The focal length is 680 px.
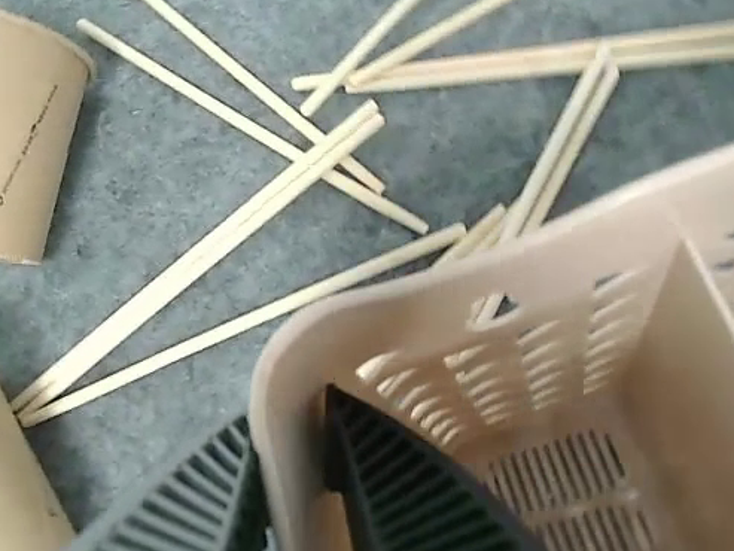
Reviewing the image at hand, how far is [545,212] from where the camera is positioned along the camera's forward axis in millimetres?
231

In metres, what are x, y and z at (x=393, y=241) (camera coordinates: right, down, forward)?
(0.009, -0.012, 0.238)

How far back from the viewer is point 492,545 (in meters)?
0.08

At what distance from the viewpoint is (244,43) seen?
24.8cm

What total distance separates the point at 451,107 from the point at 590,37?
5.0cm

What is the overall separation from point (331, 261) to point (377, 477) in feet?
0.49

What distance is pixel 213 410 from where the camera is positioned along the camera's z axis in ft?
0.79

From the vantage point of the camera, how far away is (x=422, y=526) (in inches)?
3.38

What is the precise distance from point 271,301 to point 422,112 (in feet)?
0.28

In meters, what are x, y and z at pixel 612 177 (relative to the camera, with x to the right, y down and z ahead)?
(0.081, -0.032, 0.229)

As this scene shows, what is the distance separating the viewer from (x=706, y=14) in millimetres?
230

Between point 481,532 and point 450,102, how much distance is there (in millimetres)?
180

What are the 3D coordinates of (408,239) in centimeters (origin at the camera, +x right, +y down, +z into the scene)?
(1.5, -1.3, 23.8)

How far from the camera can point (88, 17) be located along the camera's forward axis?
255 mm

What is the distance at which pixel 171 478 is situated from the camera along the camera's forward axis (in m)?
0.10

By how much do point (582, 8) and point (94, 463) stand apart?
0.23 metres

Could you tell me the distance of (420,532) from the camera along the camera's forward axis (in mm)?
85

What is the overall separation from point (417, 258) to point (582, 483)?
0.09m
